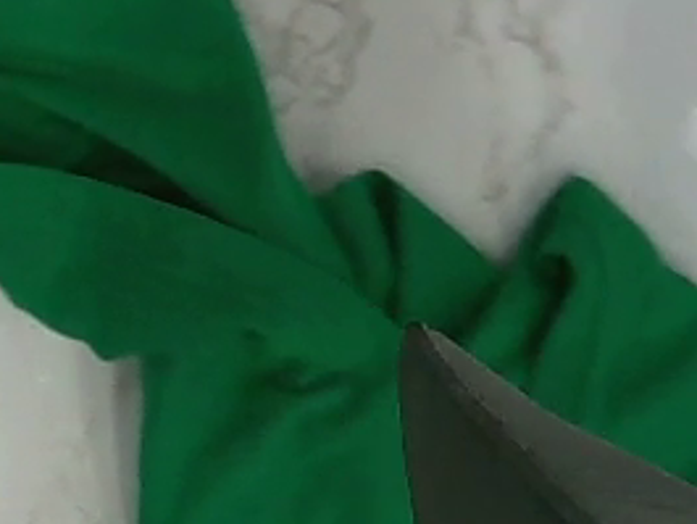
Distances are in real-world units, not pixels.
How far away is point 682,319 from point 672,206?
0.141ft

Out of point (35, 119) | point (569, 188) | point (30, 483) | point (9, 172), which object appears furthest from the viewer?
point (569, 188)

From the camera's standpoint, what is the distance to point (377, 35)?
0.351m

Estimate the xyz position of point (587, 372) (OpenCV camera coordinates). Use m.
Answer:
(0.076, 0.036, 0.351)

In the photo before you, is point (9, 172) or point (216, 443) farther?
point (216, 443)

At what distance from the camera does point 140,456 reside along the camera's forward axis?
329 millimetres

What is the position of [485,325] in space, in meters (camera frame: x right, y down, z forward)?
(0.043, 0.020, 0.345)

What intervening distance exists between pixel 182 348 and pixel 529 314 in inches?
4.64

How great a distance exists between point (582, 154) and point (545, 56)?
0.120ft

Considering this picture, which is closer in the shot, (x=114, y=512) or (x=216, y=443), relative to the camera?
(x=216, y=443)

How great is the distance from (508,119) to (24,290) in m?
0.175

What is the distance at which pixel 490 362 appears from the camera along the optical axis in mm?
345

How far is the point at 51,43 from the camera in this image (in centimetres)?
31.7

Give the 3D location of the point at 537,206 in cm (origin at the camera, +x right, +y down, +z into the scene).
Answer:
(6.5, -2.0, 37.3)

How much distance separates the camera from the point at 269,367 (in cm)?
31.8

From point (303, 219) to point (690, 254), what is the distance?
152 millimetres

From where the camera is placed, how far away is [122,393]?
34.4 centimetres

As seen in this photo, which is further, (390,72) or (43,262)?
(390,72)

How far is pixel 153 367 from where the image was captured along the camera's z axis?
317 mm

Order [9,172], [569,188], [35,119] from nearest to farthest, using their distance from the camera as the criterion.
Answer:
1. [9,172]
2. [35,119]
3. [569,188]

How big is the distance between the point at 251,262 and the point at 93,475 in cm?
10.3

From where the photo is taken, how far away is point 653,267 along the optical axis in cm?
36.7

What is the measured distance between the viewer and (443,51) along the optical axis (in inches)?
14.07
